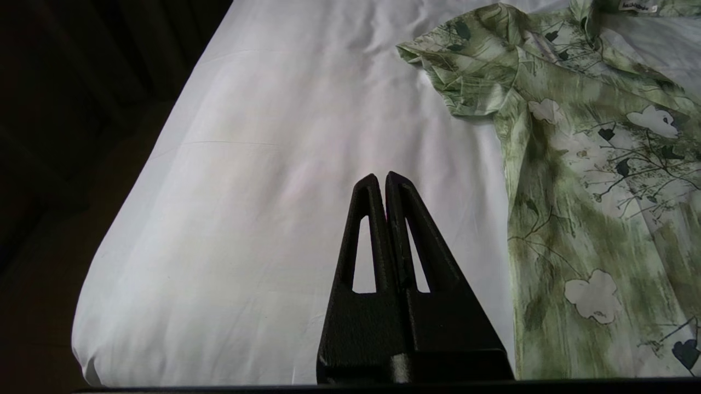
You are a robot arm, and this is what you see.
distance from camera to the point at x=486, y=246 (cm):
30.0
closest between the point at x=450, y=98 and the point at x=253, y=251:
point at x=253, y=251
the point at x=217, y=249 vs the point at x=159, y=19 farther:
point at x=159, y=19
proximity winner the point at x=343, y=132 vs the point at x=443, y=33:
point at x=343, y=132
